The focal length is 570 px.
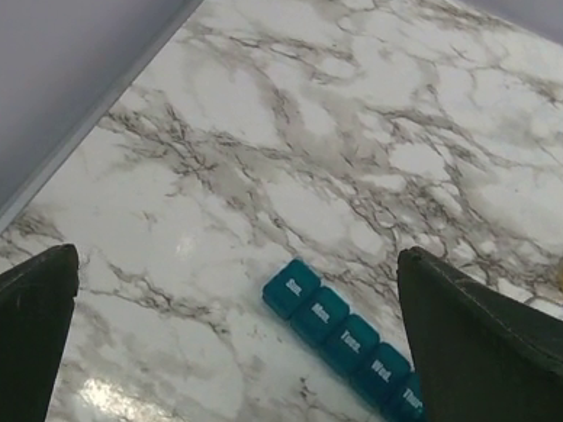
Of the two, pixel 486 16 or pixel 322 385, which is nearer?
pixel 322 385

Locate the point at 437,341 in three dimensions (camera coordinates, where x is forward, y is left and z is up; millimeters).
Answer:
(121, -32, -27)

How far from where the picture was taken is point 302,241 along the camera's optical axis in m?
0.47

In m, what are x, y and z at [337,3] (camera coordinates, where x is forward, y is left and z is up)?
(0.617, -0.061, 0.228)

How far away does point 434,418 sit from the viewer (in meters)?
0.12

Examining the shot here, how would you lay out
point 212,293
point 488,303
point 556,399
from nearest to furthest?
point 556,399
point 488,303
point 212,293

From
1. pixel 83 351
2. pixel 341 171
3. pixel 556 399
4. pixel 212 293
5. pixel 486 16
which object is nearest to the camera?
pixel 556 399

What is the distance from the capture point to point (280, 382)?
0.41 metres

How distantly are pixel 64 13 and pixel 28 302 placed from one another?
37.2cm

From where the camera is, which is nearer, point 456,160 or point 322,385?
point 322,385

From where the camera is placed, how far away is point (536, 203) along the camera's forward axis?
1.745ft

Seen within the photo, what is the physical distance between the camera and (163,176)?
1.542 feet

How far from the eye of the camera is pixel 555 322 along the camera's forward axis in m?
0.10

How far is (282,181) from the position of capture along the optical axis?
489 millimetres

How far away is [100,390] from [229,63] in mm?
319

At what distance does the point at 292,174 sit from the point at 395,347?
0.543 ft

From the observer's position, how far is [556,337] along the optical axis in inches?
3.51

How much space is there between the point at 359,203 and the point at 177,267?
166mm

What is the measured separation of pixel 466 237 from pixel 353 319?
147mm

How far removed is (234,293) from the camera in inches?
17.04

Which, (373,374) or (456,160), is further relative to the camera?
(456,160)

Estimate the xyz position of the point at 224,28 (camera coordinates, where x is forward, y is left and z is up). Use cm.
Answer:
(56.5, 5.8, 18.5)

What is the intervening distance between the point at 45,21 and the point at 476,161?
396mm
